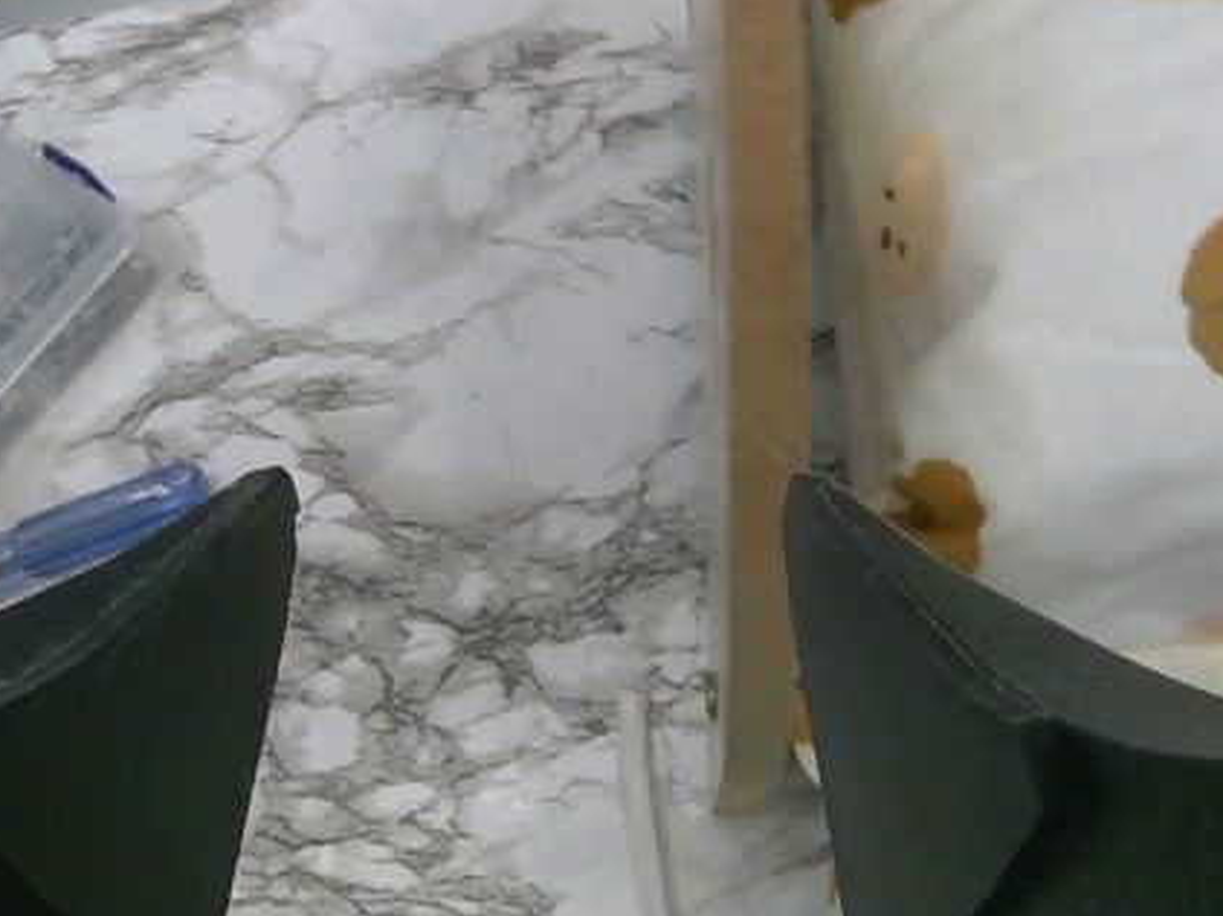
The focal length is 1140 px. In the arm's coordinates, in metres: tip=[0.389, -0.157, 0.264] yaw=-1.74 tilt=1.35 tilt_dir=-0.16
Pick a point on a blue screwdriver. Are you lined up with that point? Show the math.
Blue screwdriver: at (62, 543)
Spot straight below the gripper: (623, 760)
Error right in the picture ≈ -0.197 m
Error up in the picture ≈ 0.073 m
Picture right, in the arm's axes = (cos(yaw), sin(yaw)) = (cos(-1.74), sin(-1.74)) = (-0.168, -0.986)
Picture up, in the arm's axes = (-sin(yaw), cos(yaw)) = (0.986, -0.168)
Move = error right · picture right + error up · picture up = -0.197 · (-0.168, -0.986) + 0.073 · (0.986, -0.168) = (0.105, 0.182) m
Target = tip + move = (0.389, -0.157) + (0.105, 0.182) = (0.494, 0.025) m
Distance to move = √(0.105² + 0.182²) = 0.210 m
Lined up (within 0.02 m)? 0.210 ≥ 0.02, so no
